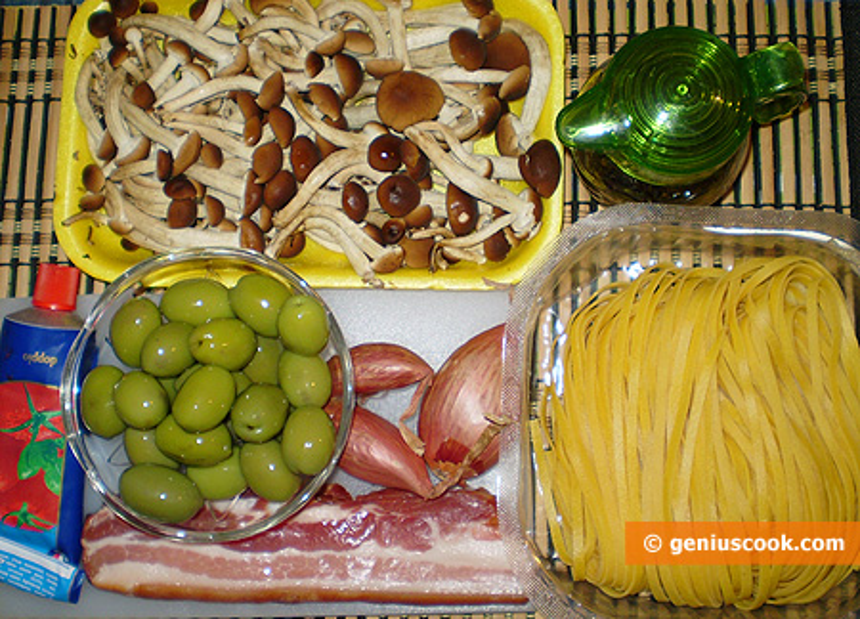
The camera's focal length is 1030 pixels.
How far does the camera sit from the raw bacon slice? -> ~416 millimeters
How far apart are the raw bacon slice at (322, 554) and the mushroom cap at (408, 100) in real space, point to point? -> ~189 millimeters
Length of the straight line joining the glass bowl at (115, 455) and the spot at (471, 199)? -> ~178 millimeters
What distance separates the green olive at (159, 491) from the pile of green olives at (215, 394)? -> ~43 millimeters
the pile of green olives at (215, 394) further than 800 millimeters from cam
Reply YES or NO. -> NO
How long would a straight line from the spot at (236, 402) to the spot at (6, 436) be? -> ~104 millimeters
